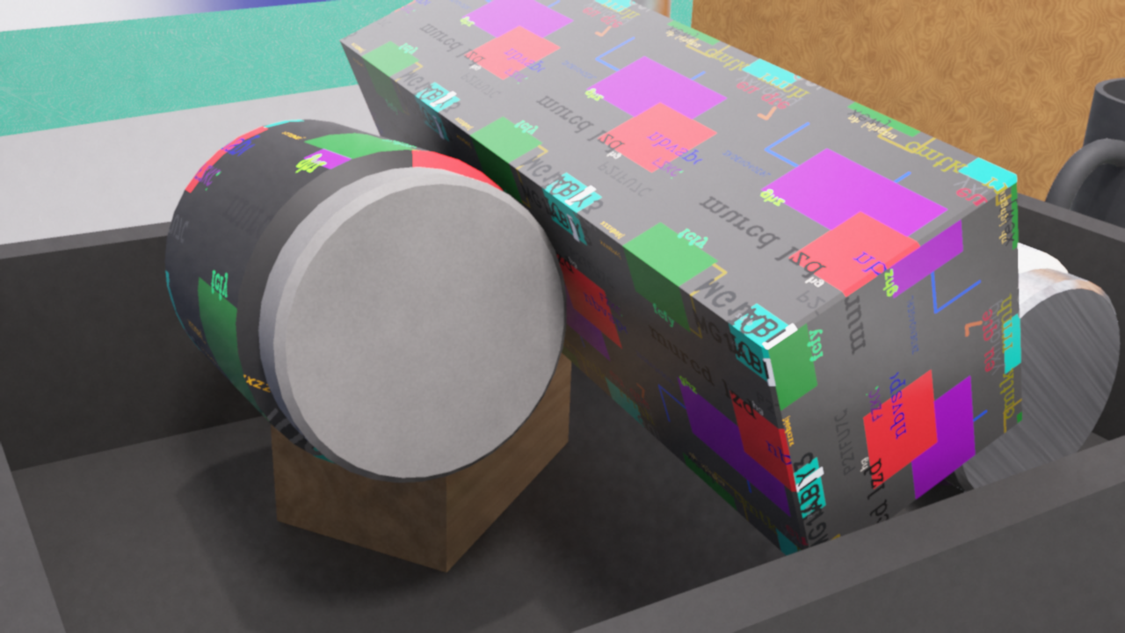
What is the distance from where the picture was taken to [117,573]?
0.338 metres

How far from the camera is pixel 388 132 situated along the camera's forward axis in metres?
0.378

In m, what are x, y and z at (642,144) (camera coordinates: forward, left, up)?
(0.281, -0.019, 0.040)

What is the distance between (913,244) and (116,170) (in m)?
0.580

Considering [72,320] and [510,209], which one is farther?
[72,320]

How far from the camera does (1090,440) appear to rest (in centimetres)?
43.2

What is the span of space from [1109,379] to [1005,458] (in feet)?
0.159

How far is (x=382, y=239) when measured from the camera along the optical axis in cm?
26.4

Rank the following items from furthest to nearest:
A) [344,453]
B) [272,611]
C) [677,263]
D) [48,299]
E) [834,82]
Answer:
1. [834,82]
2. [48,299]
3. [272,611]
4. [344,453]
5. [677,263]

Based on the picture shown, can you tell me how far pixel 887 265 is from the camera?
22.8 centimetres

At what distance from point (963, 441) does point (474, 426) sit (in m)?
0.113

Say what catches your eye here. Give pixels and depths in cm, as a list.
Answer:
- jar [367,296]: 26.5 cm

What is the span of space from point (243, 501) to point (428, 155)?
0.485 ft

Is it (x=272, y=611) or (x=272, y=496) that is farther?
(x=272, y=496)

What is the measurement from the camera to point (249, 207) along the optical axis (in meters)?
0.285

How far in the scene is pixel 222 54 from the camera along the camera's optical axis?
4.167 meters

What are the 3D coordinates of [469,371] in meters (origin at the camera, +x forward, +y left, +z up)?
(0.283, 0.022, -0.013)

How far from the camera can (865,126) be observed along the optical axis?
26.4cm
